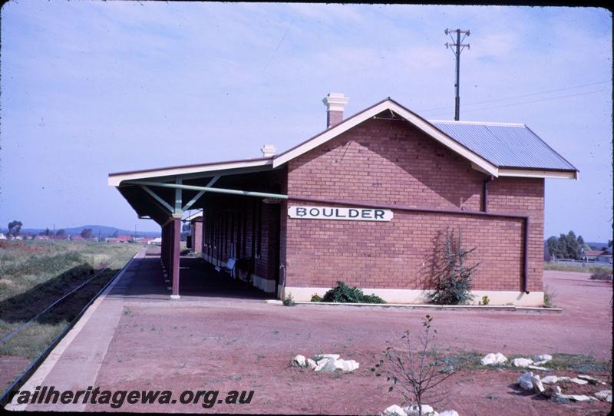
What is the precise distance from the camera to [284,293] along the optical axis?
49.6 ft

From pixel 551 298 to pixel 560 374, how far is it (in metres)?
10.00

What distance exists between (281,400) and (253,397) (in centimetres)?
28

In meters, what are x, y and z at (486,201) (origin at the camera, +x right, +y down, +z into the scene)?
(4.37, -0.16, 15.81)

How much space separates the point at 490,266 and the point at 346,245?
11.8ft

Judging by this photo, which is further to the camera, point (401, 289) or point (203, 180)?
point (203, 180)

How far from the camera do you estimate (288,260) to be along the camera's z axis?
15.1 m

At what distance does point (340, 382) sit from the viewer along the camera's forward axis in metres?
7.20

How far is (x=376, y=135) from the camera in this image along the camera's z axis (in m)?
15.6

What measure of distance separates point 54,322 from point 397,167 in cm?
869

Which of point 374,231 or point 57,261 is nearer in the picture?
point 374,231

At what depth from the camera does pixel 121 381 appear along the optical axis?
701 cm

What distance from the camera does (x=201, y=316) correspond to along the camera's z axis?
1261cm

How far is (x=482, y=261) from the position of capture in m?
15.7

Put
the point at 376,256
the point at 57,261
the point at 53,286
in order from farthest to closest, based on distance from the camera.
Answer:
the point at 57,261 → the point at 53,286 → the point at 376,256

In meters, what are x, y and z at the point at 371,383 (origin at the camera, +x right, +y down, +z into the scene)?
(0.71, 1.94, 7.15)

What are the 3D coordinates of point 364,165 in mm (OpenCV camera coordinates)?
(1384, -1017, 15477)

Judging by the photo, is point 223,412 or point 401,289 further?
point 401,289

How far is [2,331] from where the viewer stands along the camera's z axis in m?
13.0

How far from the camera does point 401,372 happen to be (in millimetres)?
7730

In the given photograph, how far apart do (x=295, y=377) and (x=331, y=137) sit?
844 centimetres

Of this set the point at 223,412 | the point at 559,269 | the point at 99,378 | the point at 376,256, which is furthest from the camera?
the point at 559,269

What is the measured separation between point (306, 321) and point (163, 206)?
5.78 m
